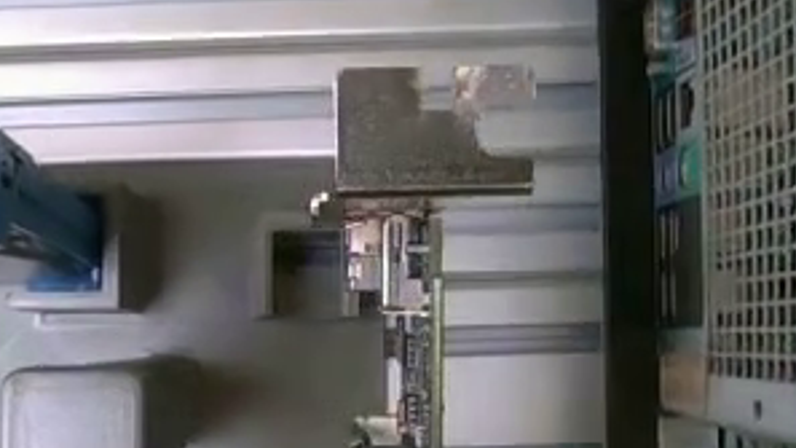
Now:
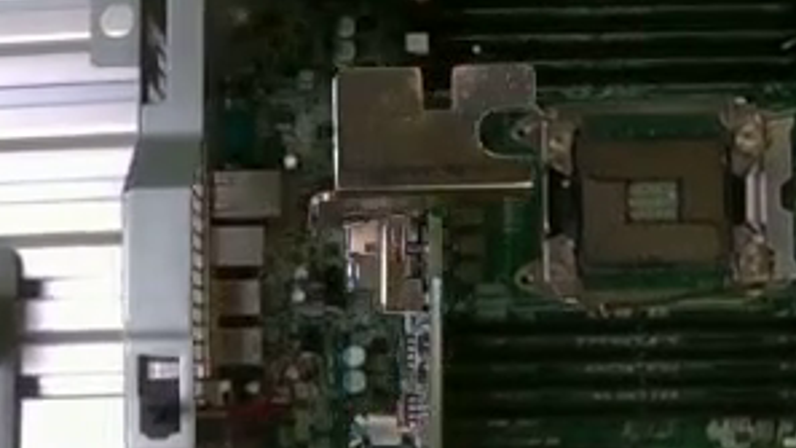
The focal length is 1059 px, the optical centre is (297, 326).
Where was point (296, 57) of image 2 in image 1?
out of view
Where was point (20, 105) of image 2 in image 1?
out of view
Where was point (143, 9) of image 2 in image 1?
out of view
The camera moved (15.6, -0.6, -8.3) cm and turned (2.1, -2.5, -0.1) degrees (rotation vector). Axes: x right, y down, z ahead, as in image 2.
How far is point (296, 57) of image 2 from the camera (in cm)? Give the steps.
Match in image 1: out of view, so can't triangulate
Depth: about 40.5 cm
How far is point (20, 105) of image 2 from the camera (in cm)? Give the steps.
Match in image 1: out of view, so can't triangulate
Depth: about 42.8 cm
